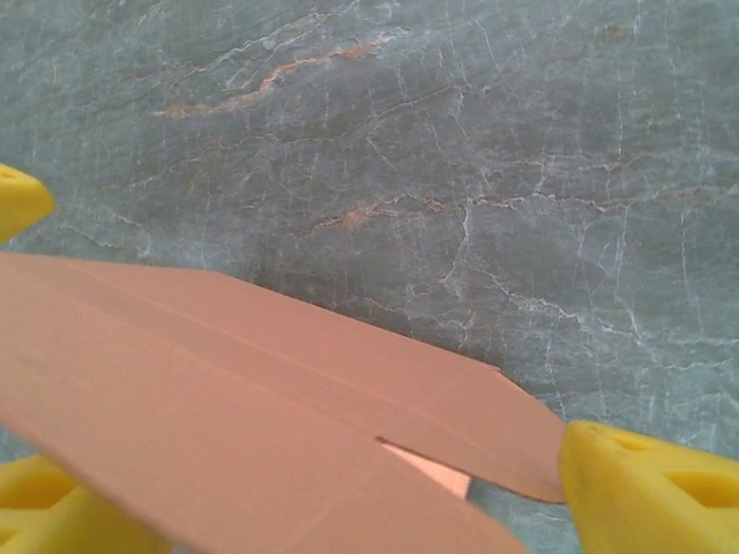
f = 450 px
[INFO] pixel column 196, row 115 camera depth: 307mm.
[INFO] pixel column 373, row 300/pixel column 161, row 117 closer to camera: Pixel column 373, row 300.
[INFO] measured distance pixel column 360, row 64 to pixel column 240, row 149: 92mm.
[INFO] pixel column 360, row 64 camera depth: 263mm.
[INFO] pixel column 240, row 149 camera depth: 288mm.
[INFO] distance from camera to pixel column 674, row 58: 201mm.
